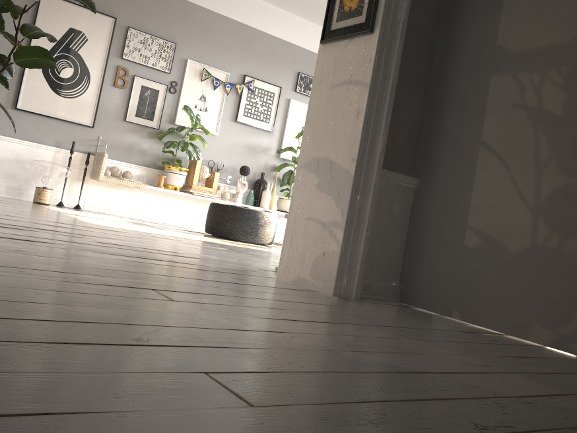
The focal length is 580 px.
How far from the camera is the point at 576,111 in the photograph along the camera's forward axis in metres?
2.26

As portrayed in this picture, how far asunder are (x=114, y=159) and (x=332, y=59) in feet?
13.8

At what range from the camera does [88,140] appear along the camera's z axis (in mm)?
6196

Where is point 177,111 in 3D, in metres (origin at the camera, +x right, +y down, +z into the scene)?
(-1.30, -1.22, 6.74)

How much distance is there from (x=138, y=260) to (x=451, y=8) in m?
1.90

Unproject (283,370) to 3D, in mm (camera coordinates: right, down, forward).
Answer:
(-10, 291, 1131)

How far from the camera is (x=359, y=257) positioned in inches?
102

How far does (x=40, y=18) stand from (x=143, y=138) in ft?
5.38

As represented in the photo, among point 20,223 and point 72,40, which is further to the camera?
point 72,40

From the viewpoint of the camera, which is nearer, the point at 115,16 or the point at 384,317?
the point at 384,317

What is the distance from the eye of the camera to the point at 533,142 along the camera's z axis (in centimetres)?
238

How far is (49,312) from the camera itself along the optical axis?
123cm

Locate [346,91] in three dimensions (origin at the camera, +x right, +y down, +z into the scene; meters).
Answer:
(0.27, -0.57, 2.66)

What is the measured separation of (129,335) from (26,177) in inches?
209

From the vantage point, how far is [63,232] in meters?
3.16

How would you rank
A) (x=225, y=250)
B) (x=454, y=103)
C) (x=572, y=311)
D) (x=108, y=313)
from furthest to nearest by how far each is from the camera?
(x=225, y=250)
(x=454, y=103)
(x=572, y=311)
(x=108, y=313)

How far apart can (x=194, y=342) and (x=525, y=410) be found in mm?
670

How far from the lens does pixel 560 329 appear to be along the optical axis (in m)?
2.19

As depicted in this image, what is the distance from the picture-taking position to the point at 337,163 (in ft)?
8.65

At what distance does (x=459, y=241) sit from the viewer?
2.60m

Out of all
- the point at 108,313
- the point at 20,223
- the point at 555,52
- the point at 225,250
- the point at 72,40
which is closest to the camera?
the point at 108,313

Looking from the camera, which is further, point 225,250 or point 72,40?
point 72,40

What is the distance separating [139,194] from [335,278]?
4518 mm
